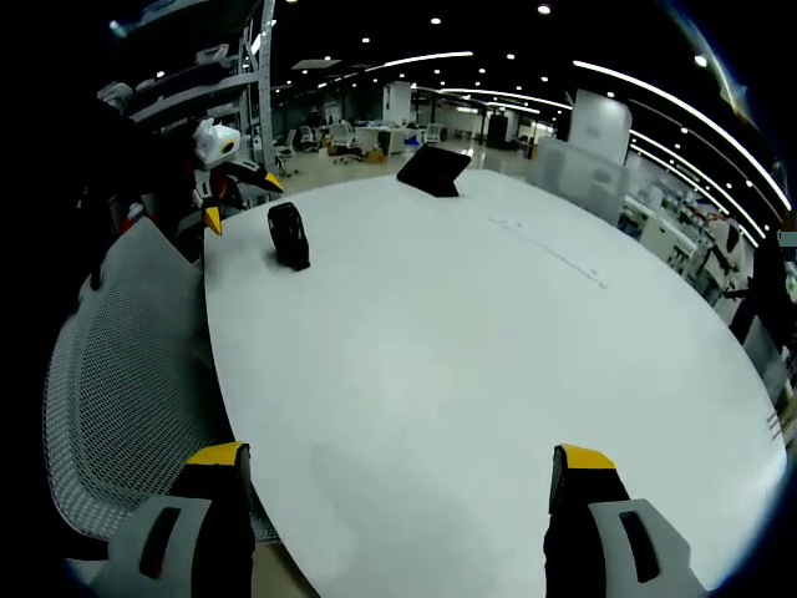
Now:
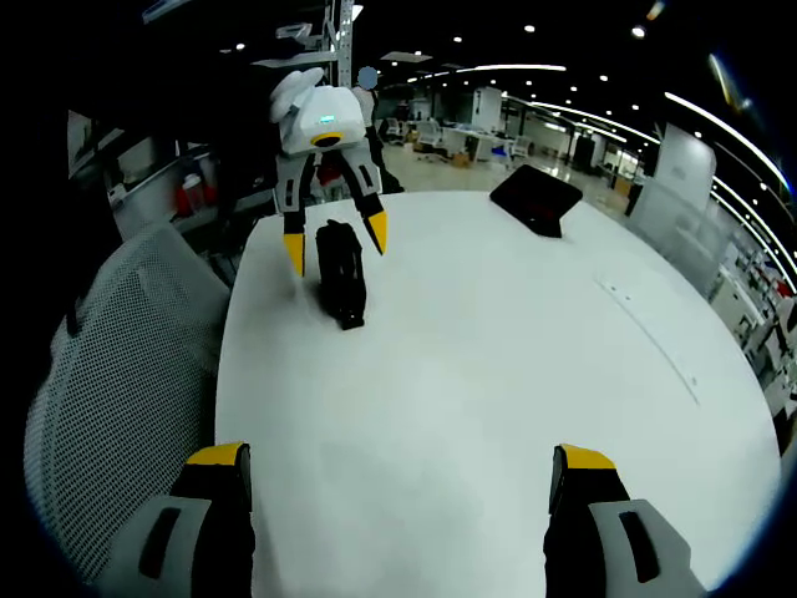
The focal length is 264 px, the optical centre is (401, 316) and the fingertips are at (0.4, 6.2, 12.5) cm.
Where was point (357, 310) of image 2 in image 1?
[304, 258]
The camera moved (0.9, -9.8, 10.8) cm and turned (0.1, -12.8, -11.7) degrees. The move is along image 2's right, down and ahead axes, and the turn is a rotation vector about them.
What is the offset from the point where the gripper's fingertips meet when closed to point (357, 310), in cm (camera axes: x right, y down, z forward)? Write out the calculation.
In image 1: (304, 258)
Lens distortion: too large to triangulate
Depth ≈ 27.4 cm
Right of the camera = (x − centre x) × depth / focal length = (357 − 401) × 27.4 / 264 = -4.6 cm
Down from the camera = (y − centre y) × depth / focal length = (310 − 316) × 27.4 / 264 = -0.6 cm
From the fingertips = (right, down, depth) − fingertips = (-4.6, -0.6, 27.4) − (0.4, 6.2, 12.5) = (-5.0, -6.8, 14.9) cm
If I closed now, would that point be between the fingertips? no
